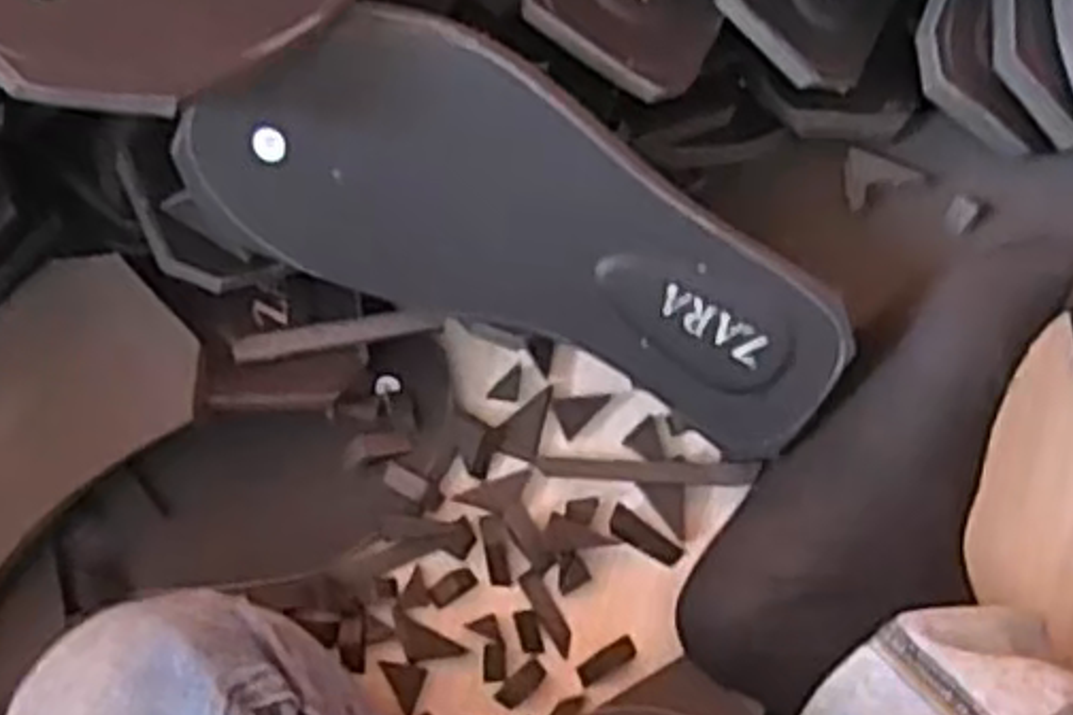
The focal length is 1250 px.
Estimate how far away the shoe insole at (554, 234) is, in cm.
46.8
